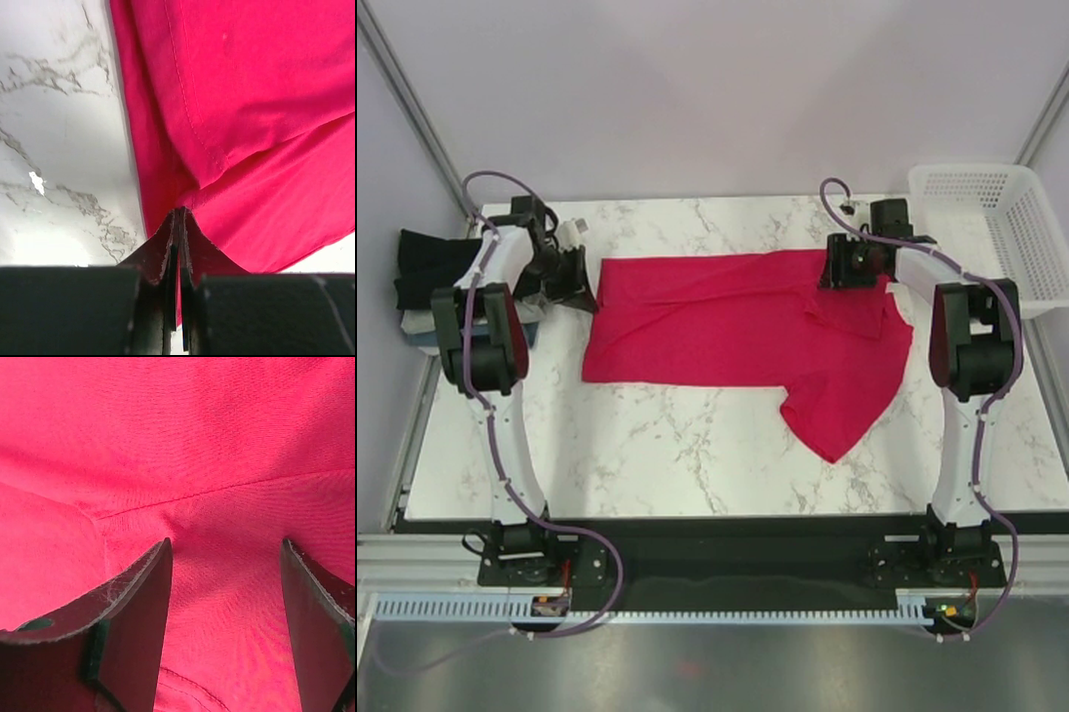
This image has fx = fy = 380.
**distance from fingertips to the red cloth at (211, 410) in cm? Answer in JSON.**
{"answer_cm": 5.6}

